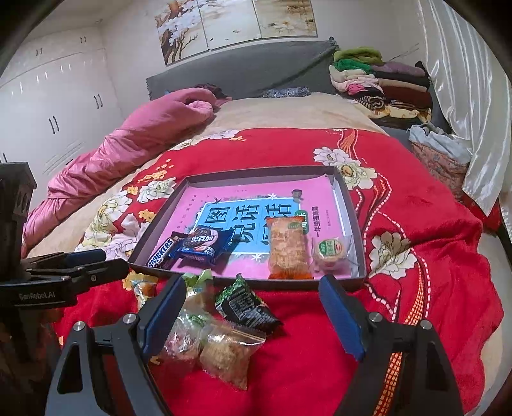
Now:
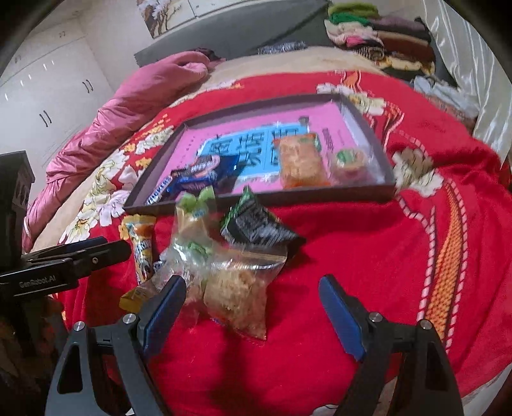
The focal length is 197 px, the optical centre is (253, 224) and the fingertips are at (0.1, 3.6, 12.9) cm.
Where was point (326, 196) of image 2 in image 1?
[304, 286]
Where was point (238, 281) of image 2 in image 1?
[228, 350]
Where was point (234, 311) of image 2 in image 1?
[223, 370]
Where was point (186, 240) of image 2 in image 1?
[187, 313]
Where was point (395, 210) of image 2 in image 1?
[364, 296]
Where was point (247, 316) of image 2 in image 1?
[233, 374]
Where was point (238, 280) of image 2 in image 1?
[228, 349]
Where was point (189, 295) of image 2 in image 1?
[188, 354]
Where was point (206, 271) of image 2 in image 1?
[204, 338]
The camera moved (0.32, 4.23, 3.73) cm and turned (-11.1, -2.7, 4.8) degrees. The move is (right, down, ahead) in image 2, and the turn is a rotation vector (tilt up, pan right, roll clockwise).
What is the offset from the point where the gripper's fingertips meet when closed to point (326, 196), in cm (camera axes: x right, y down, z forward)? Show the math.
Match in image 1: (304, 286)
Lens distortion: too large to triangulate
Depth ≈ 14.6 cm
Right of the camera ≈ 5.7 cm
Down from the camera ≈ -2.2 cm
Offset = (right, down, depth) − fingertips = (5.7, -2.2, 14.6) − (0.1, 3.6, 12.9) = (5.6, -5.8, 1.7) cm
Between the fingers? no
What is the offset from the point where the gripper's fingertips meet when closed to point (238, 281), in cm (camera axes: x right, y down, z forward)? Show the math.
Match in image 1: (228, 350)
Lens distortion: too large to triangulate
Depth ≈ 12.2 cm
Right of the camera = (x − centre x) × depth / focal length = (238 − 253) × 12.2 / 197 = -0.9 cm
Down from the camera = (y − centre y) × depth / focal length = (281 − 224) × 12.2 / 197 = 3.5 cm
Offset = (right, down, depth) − fingertips = (-0.9, 3.5, 12.2) − (0.1, 3.6, 12.9) = (-1.0, -0.1, -0.7) cm
Between the fingers? yes
